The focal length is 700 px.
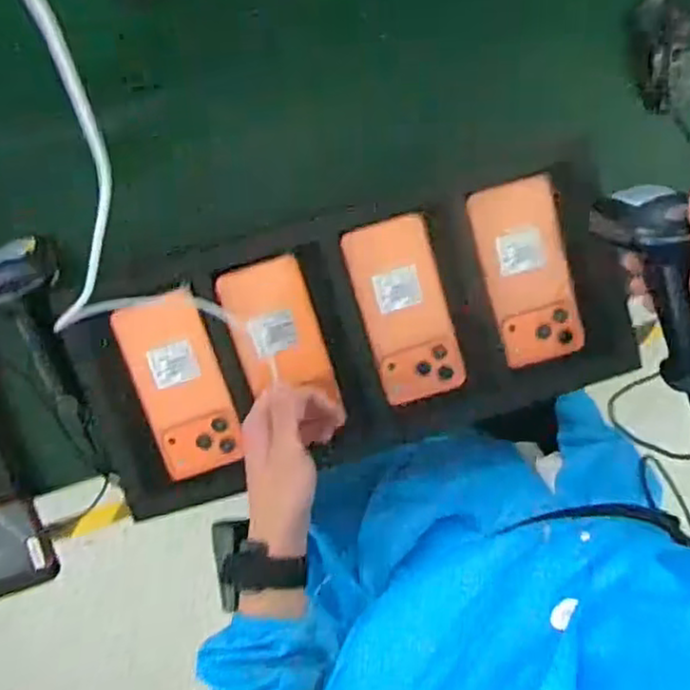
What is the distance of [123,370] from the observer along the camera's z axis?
2.061 ft

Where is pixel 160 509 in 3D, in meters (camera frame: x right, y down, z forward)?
(-0.169, 0.151, 0.640)

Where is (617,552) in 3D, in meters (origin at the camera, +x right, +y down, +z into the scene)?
(0.170, 0.130, 0.435)

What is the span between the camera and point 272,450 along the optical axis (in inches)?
20.99

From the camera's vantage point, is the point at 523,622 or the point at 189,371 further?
the point at 189,371

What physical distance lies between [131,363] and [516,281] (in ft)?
1.167

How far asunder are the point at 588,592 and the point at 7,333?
22.67 inches

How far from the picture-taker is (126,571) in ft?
2.664

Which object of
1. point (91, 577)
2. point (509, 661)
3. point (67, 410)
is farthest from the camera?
point (91, 577)

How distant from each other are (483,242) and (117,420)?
37.0 centimetres

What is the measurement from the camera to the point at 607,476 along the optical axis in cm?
63.2

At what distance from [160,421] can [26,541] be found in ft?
0.760

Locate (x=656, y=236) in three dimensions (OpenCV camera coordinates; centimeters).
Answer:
(25.1, -8.8, 56.2)

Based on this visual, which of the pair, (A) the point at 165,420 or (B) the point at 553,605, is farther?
(A) the point at 165,420

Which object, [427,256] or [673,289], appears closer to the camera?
[673,289]

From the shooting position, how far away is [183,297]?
62.6 cm

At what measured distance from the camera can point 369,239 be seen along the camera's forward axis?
2.046 ft

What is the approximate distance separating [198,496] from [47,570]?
8.57 inches

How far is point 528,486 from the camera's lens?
2.006 feet

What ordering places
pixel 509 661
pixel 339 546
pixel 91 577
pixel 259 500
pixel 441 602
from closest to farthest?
pixel 509 661 → pixel 441 602 → pixel 259 500 → pixel 339 546 → pixel 91 577

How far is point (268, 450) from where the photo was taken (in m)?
0.534

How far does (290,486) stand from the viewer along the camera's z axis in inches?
20.68

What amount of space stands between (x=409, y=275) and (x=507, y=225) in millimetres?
99
